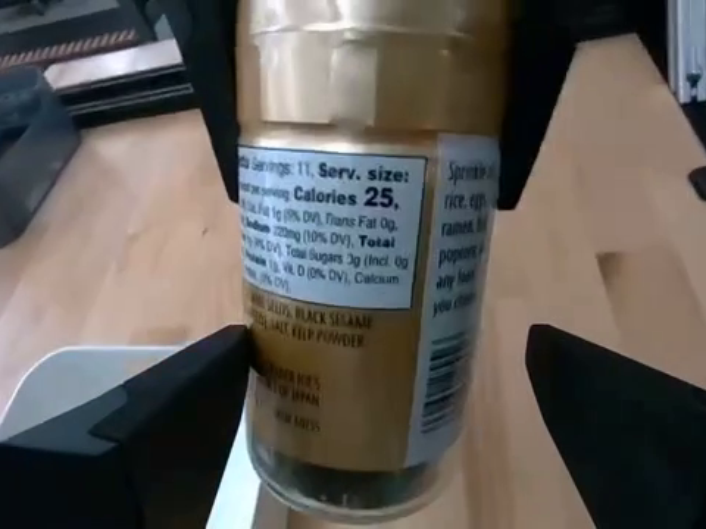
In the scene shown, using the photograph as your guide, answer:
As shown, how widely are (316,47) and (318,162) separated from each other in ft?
0.062

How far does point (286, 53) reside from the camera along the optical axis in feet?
0.274

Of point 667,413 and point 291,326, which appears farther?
point 291,326

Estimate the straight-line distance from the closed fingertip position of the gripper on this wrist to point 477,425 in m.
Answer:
0.177

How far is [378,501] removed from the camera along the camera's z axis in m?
0.103

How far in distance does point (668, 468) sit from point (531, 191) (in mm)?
313

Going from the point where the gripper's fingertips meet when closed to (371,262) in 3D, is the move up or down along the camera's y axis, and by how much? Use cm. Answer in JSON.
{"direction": "up", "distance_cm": 2.1}

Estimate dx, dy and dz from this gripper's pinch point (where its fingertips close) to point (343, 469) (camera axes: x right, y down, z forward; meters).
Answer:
(-0.010, 0.023, -0.010)

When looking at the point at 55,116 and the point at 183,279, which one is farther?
the point at 55,116

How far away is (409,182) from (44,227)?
0.491 meters

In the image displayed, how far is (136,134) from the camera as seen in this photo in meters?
0.528

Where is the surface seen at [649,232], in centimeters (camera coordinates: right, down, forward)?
(19.3, -2.1, 31.2)

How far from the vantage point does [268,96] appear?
0.088 metres

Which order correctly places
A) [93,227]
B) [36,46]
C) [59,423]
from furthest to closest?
[36,46]
[93,227]
[59,423]

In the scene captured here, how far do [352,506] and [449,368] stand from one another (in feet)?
0.124

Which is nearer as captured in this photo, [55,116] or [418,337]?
[418,337]

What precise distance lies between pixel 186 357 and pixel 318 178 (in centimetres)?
4.0

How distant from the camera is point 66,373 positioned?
0.836ft

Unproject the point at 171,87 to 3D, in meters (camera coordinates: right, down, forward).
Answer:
(-0.215, -0.210, 0.558)

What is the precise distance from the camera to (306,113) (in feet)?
0.274

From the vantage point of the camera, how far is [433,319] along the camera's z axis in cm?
9.2

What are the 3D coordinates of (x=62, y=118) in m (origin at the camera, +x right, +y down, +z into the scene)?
(-0.321, -0.162, 0.517)

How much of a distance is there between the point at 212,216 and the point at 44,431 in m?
0.369

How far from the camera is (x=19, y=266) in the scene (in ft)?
1.412

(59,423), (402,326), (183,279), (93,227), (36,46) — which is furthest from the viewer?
(36,46)

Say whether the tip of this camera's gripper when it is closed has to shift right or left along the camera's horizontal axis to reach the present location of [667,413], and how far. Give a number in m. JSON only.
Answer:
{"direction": "right", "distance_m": 0.036}

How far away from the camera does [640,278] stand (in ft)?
0.964
